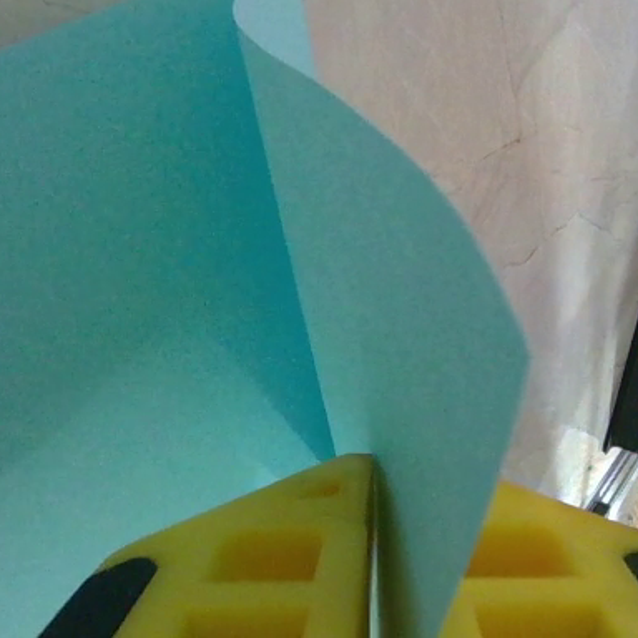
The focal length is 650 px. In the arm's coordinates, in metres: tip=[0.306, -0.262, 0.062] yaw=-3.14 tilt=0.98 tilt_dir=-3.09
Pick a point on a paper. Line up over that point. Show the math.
Paper: at (88, 346)
Where the gripper would land: (197, 394)
Error right in the image ≈ -0.016 m
Error up in the image ≈ 0.018 m
Image right, in the arm's axes = (cos(yaw), sin(yaw)) = (cos(-3.14), sin(-3.14)) = (-1.000, -0.002)
Image up, in the arm's axes = (-sin(yaw), cos(yaw)) = (0.002, -1.000)
Move = error right · image right + error up · image up = -0.016 · (-1.000, -0.002) + 0.018 · (0.002, -1.000) = (0.016, -0.018) m
Goal = tip + move = (0.306, -0.262) + (0.016, -0.018) = (0.322, -0.280) m
Length of the move = √(0.016² + (-0.018)²) = 0.024 m
Already lined up (within 0.02 m)? 0.024 ≥ 0.02, so no
